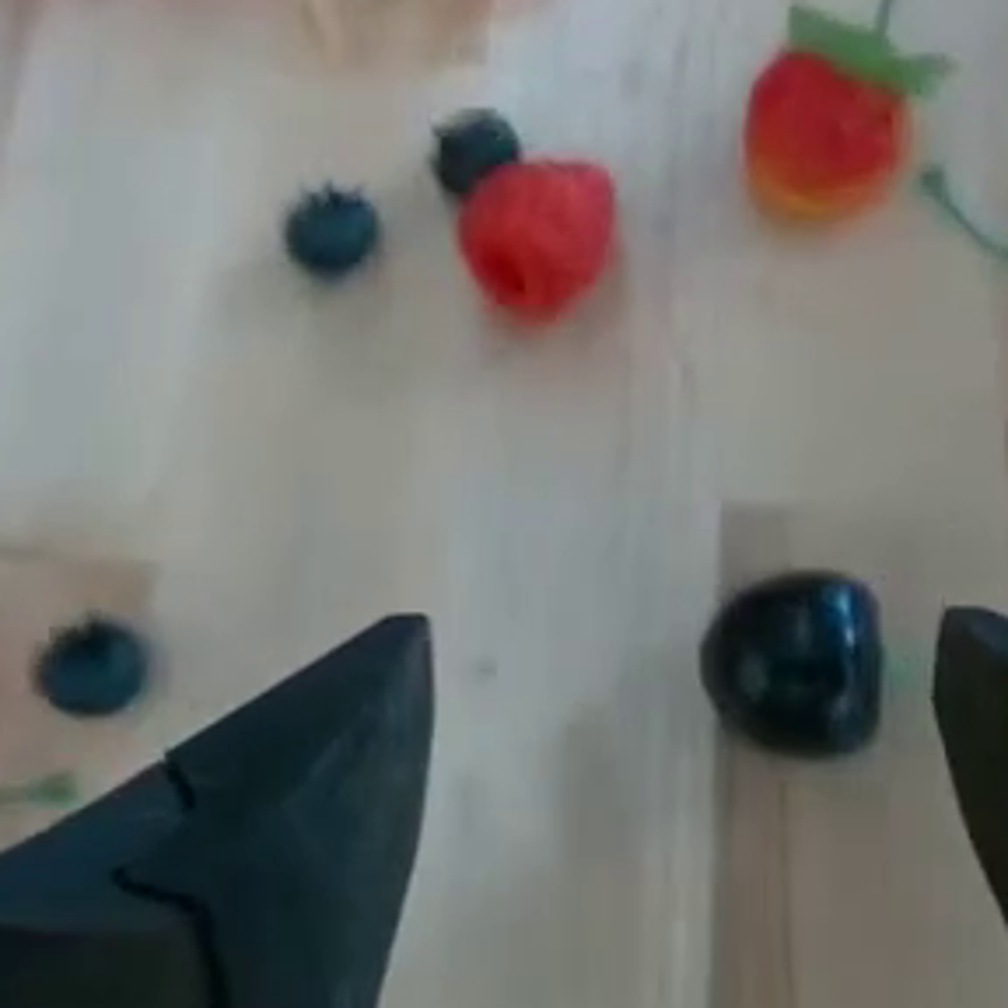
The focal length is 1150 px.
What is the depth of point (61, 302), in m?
0.193
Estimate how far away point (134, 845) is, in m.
0.064
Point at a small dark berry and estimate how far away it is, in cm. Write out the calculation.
Position in the image: (792, 659)
Edge pixels: (701, 665), (883, 665)
Size in pixels = 883 − 701 = 182 px
True size ≈ 2.4 cm
Depth = focal length × true size / size in pixels = 1150 × 2.4 / 182 = 15.2 cm
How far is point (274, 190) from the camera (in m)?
0.197
